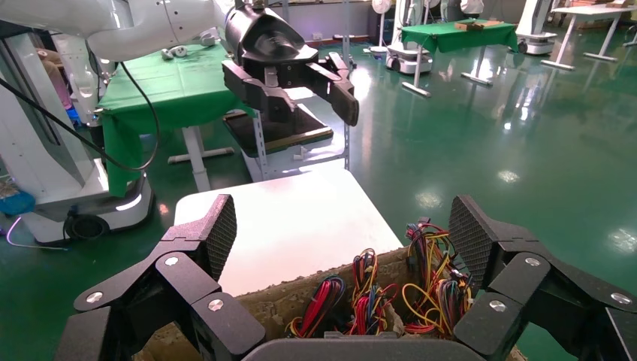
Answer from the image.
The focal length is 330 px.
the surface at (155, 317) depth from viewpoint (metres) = 0.10
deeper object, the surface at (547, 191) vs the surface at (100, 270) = surface at (547, 191)
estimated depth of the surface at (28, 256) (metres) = 1.74
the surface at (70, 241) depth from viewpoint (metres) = 1.84
